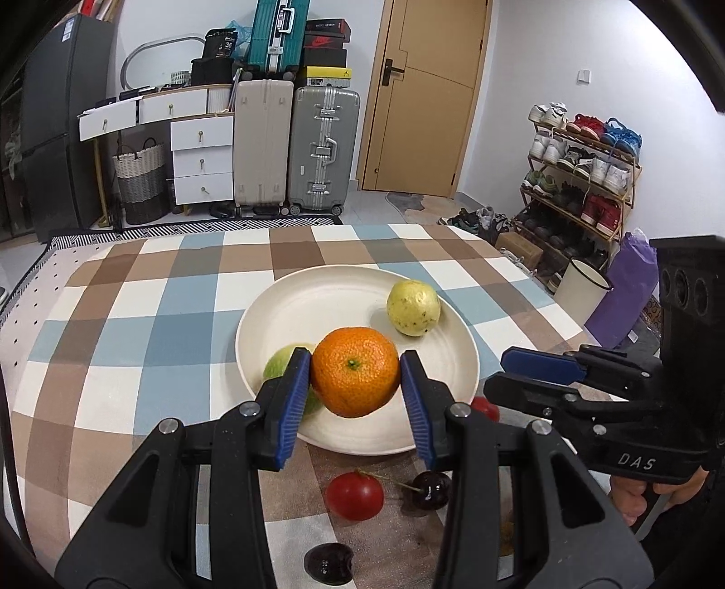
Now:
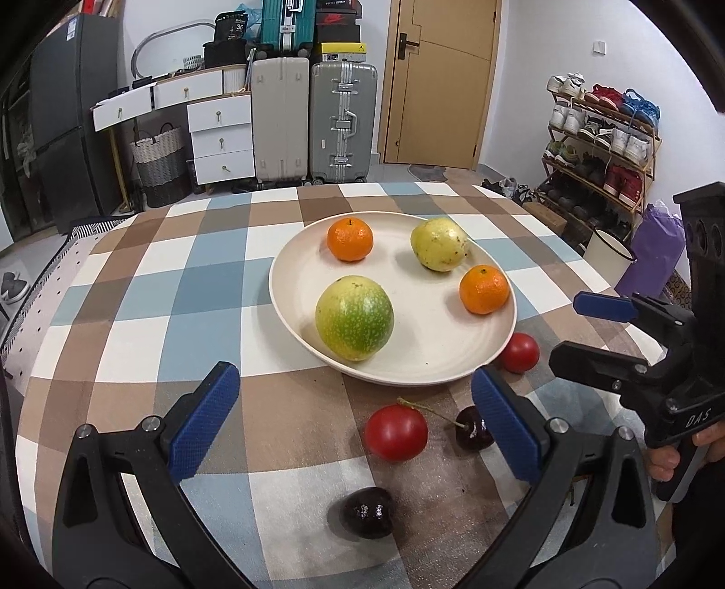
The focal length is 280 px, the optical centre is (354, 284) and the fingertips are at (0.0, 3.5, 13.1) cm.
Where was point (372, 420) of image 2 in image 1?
[332, 487]
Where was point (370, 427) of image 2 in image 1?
[330, 493]
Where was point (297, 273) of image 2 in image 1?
[265, 331]
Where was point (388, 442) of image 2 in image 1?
[346, 505]
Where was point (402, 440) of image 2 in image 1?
[359, 503]
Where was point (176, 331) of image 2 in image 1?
[150, 383]
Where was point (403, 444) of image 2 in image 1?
[360, 506]
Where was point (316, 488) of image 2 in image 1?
[283, 541]
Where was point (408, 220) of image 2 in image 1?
[380, 275]
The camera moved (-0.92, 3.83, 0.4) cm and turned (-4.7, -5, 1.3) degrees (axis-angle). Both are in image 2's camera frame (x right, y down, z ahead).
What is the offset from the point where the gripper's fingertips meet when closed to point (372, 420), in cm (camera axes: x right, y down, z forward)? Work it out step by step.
In image 1: (332, 487)
Lens distortion: too large to triangulate
Depth by eye ≈ 14.8 cm
Right of the camera ≈ 1.1 cm
Down from the camera ≈ 7.8 cm
From the fingertips = (right, down, depth) - fingertips = (1.1, 7.8, 14.8) - (0.0, 3.5, 13.1) = (1.1, 4.3, 1.7) cm
Between the fingers? no
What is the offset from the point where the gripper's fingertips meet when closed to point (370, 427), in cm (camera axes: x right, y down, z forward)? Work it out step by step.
In image 1: (330, 493)
Lens distortion: too large to triangulate
Depth by eye ≈ 14.6 cm
Right of the camera ≈ 0.9 cm
Down from the camera ≈ 8.2 cm
From the fingertips = (right, down, depth) - fingertips = (0.9, 8.2, 14.6) - (0.0, 3.5, 13.1) = (0.9, 4.7, 1.5) cm
Between the fingers? no
